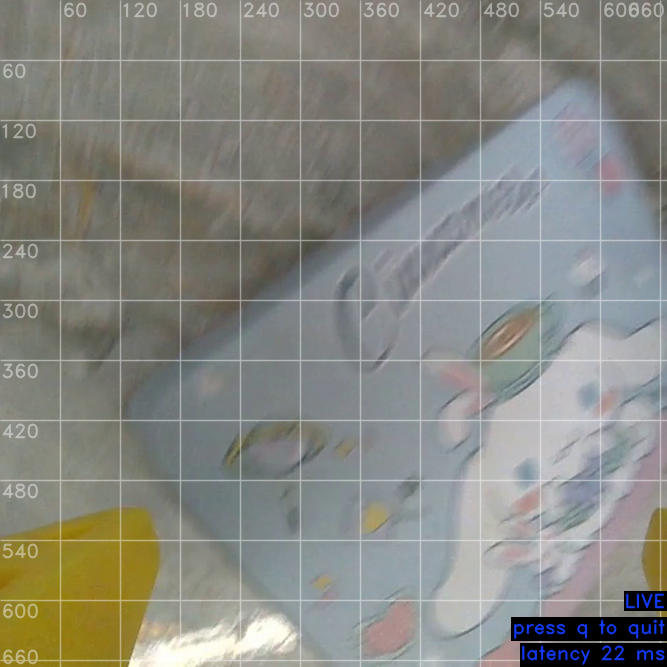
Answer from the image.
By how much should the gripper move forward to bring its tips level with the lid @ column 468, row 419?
5.5 centimeters

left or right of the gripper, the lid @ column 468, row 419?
right

